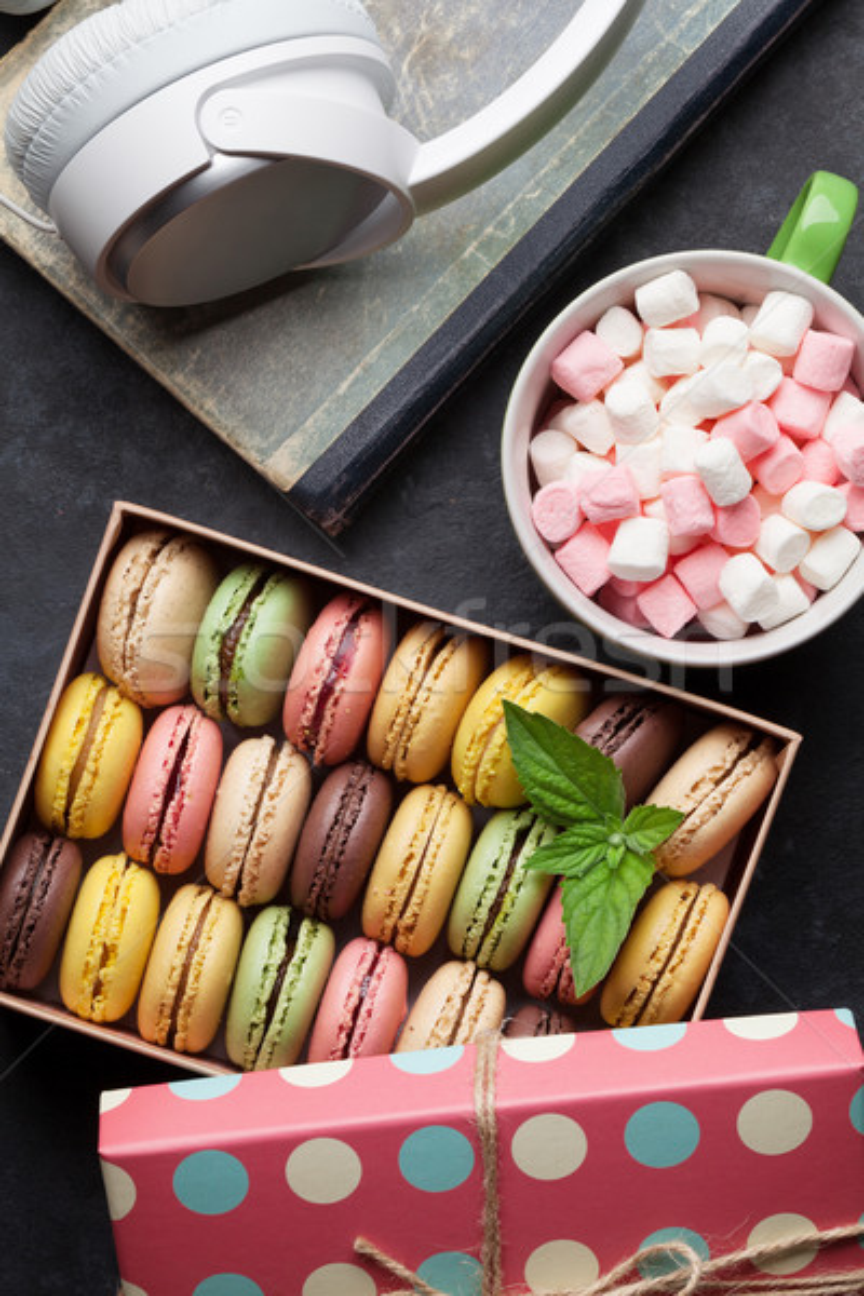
Say the depth of pixel x=668, y=826.
It's about 528 millimetres away.

Say the depth of the beige macaron at x=713, y=793.
It's about 539 millimetres away.

Say the depth of the green macaron at x=277, y=988.
It's about 551 millimetres away.

Say the depth of the brown macaron at x=666, y=955.
It's about 541 millimetres away.

